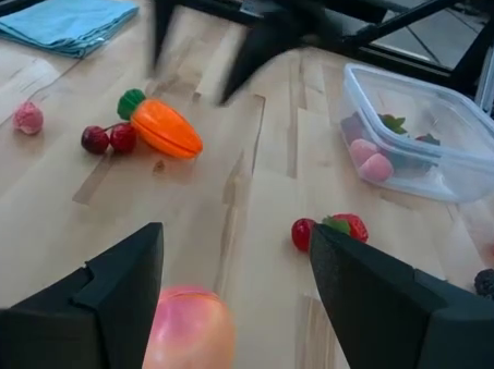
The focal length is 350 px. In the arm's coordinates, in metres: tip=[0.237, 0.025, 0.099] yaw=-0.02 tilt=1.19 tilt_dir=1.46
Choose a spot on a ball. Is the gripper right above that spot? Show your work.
Ball: at (189, 326)
Spot straight below the gripper: (182, 362)
Offset right in the image ≈ 0.002 m
Offset up in the image ≈ 0.017 m
Image right, in the arm's axes = (cos(yaw), sin(yaw)) = (cos(-0.02), sin(-0.02)) = (1.000, -0.020)
Image up, in the arm's axes = (-sin(yaw), cos(yaw)) = (0.020, 1.000)
Move = offset right × image right + offset up × image up = 0.002 × (1.000, -0.020) + 0.017 × (0.020, 1.000) = (0.002, 0.017) m
Target = tip + move = (0.237, 0.025) + (0.002, 0.017) = (0.239, 0.042) m
Distance to move = √(0.002² + 0.017²) = 0.017 m
Lined up (within 0.02 m)? 0.017 < 0.02, so yes
